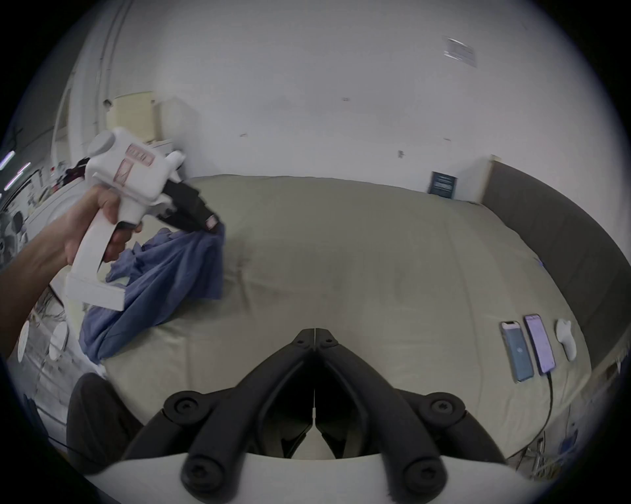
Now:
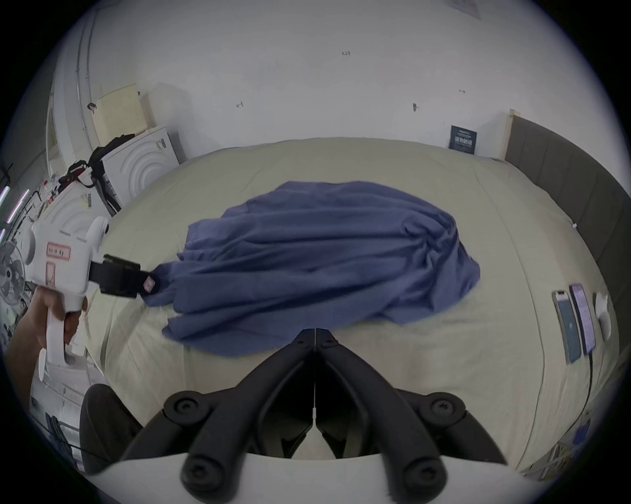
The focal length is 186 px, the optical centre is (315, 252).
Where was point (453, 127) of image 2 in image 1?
[434, 173]
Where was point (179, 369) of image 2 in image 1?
[181, 362]
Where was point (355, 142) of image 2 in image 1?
[341, 186]
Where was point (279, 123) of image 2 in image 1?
[276, 159]
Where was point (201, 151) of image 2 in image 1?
[202, 172]
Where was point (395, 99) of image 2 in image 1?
[383, 146]
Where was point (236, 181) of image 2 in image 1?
[234, 213]
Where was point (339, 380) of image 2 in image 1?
on the gripper
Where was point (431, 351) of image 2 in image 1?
[372, 361]
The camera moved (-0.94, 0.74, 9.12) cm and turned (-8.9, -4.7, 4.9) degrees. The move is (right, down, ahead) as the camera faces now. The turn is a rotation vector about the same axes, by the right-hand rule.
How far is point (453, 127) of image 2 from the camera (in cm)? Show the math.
Same point in image 1: (434, 173)
Lens distortion: too large to triangulate
Depth ≈ 67.2 cm
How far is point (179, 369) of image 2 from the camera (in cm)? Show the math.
Same point in image 1: (181, 362)
Lens distortion: too large to triangulate
Depth ≈ 15.9 cm
